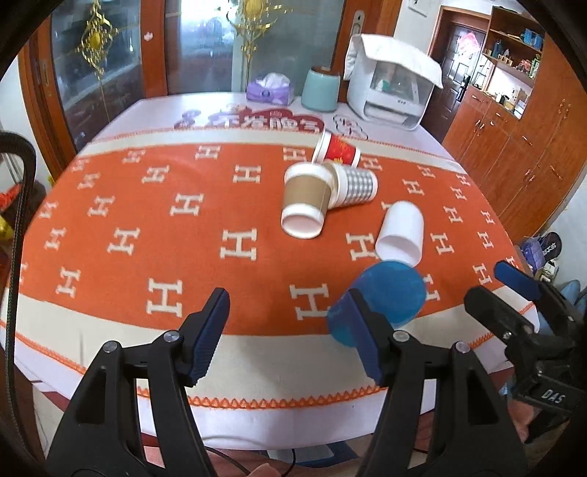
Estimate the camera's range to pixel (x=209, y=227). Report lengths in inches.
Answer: The range from the camera to pixel (x=209, y=227) is 11.9 inches.
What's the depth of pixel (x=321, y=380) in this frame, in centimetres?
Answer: Pixel (x=321, y=380) is at a depth of 19.8 centimetres.
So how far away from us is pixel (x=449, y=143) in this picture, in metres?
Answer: In this image, the depth of pixel (x=449, y=143) is roughly 1.812 metres.
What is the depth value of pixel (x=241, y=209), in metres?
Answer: From where the picture was taken, pixel (x=241, y=209) is about 0.330 metres away.
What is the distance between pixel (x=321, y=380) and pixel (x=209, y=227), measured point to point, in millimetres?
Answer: The straight-line distance between pixel (x=321, y=380) and pixel (x=209, y=227) is 241 millimetres.
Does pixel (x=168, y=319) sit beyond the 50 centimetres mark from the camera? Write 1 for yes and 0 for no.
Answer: 0
